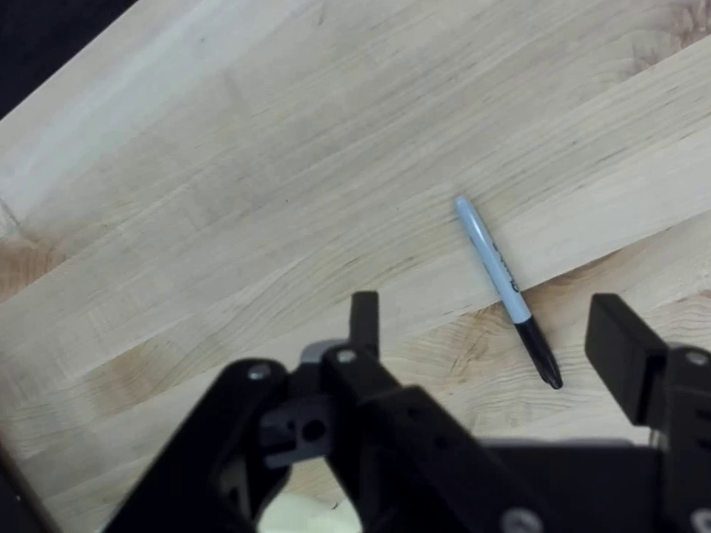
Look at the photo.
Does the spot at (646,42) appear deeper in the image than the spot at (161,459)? yes
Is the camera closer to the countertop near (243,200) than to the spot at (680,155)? no
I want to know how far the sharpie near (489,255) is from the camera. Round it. 33cm
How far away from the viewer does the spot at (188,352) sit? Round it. 43cm
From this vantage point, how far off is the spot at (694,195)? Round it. 29cm
